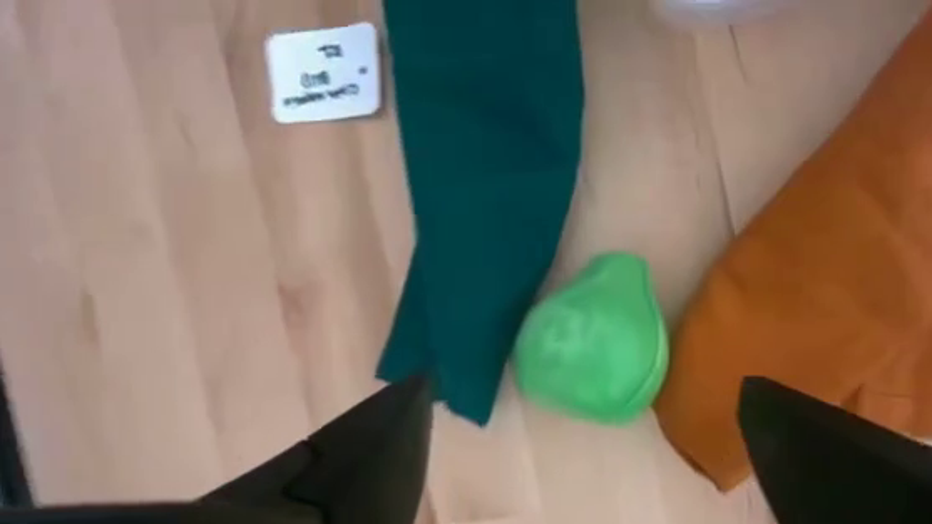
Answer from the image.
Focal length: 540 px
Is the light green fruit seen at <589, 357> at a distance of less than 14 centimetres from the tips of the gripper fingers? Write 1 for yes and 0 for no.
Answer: 1
